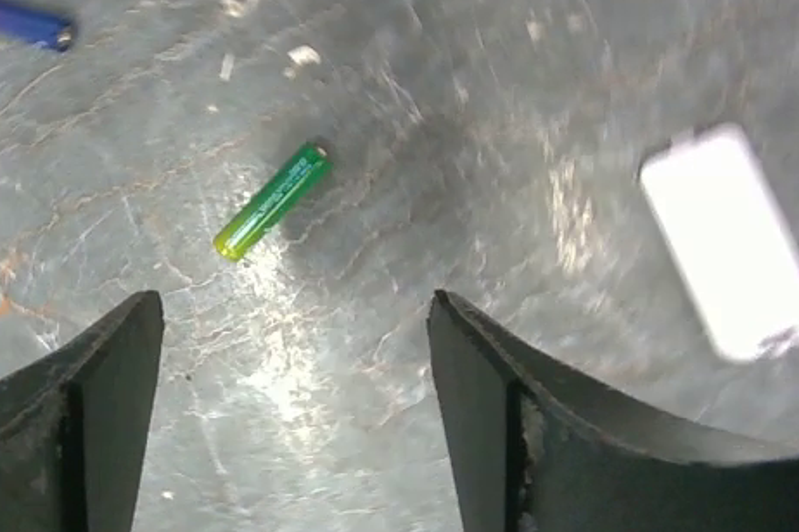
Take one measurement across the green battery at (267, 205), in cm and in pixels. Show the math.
True span ~ 4.5 cm
Edge pixels: (220, 253), (324, 149)
Span in the image = sqrt((324 - 220)**2 + (253 - 149)**2) = 147 px
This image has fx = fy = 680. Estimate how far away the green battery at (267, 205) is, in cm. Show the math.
Distance from the camera = focal length * true span / span in the image = 680 * 4.5 / 147 = 20.8 cm
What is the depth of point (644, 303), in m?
0.194
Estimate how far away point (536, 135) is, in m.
0.189
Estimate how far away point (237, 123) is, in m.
0.204
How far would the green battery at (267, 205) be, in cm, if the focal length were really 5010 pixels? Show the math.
Distance from the camera = focal length * true span / span in the image = 5010 * 4.5 / 147 = 153.4 cm
